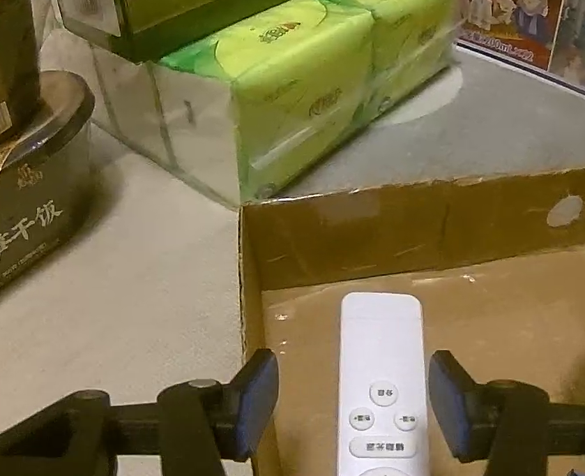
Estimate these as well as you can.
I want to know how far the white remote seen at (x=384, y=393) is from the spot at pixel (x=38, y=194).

The white remote seen at (x=384, y=393) and the spot at pixel (x=38, y=194) sit about 22.5cm from each other.

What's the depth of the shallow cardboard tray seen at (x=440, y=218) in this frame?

Seen from the camera, the shallow cardboard tray seen at (x=440, y=218) lies at a depth of 25.8cm.

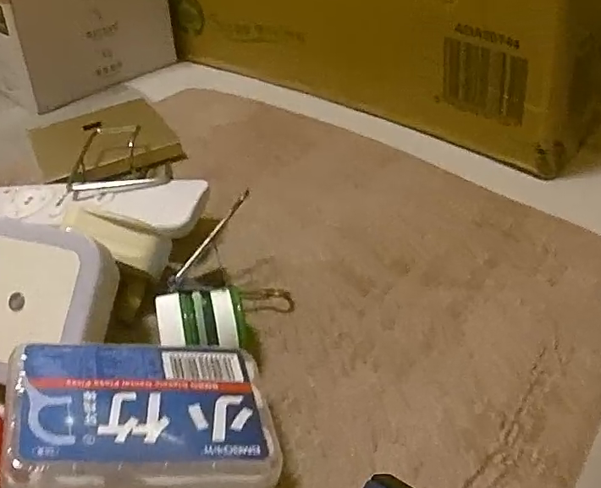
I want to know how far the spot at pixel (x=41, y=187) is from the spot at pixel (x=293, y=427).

The spot at pixel (x=41, y=187) and the spot at pixel (x=293, y=427) sit about 21.0cm from each other.

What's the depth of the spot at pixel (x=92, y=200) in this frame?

Seen from the camera, the spot at pixel (x=92, y=200) lies at a depth of 31.2cm.

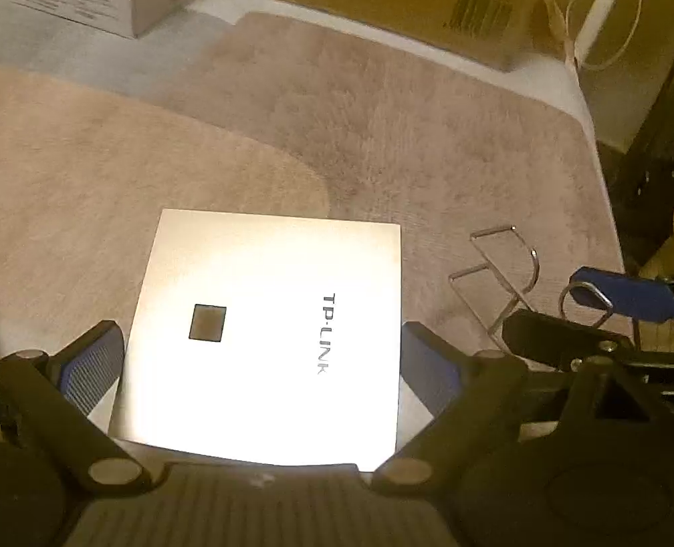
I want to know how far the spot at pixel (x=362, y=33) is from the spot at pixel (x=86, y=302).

The spot at pixel (x=362, y=33) and the spot at pixel (x=86, y=302) sit about 35.8cm from each other.

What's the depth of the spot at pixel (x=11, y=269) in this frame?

Seen from the camera, the spot at pixel (x=11, y=269) lies at a depth of 22.6cm.

